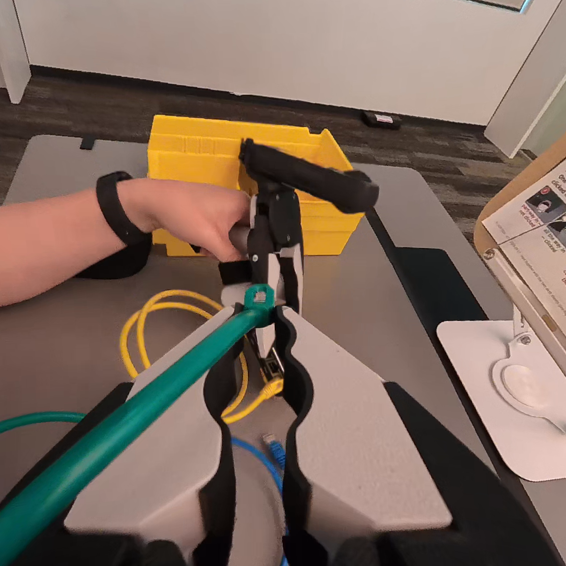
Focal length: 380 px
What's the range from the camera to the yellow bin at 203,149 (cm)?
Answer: 65.4 cm
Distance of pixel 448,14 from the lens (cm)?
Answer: 286.1 cm
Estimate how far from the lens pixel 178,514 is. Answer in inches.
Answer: 2.4 in
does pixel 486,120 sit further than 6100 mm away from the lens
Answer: nope
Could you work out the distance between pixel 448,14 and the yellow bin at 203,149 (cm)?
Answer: 291.9 cm
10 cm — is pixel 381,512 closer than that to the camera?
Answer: yep
